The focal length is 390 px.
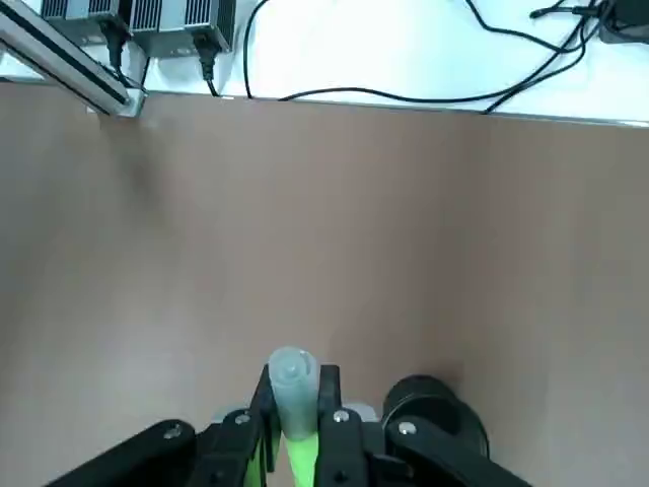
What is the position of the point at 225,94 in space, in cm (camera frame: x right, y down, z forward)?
(-13.3, -19.9, 51.7)

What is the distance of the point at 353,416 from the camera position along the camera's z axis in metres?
0.109

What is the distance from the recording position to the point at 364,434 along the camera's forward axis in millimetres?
102

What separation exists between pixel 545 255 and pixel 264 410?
0.389 m

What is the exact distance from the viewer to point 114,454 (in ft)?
0.314

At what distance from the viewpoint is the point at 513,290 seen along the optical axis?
16.30 inches

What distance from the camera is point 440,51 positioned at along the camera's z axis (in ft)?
1.567

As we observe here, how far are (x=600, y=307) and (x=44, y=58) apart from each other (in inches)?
25.13

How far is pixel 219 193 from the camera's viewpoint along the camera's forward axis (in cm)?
49.1

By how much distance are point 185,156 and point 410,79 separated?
301mm

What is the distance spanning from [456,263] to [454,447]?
1.159 feet

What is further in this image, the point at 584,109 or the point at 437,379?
the point at 584,109

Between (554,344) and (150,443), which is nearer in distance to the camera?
(150,443)

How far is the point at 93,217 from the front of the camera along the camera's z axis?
1.692 feet

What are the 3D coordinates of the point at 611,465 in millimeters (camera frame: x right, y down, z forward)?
(273, 210, 373)

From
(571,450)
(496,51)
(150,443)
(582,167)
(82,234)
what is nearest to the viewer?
(150,443)

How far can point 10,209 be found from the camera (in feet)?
1.774

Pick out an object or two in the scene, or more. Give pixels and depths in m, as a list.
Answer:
- green pen (293,405): 0.126 m
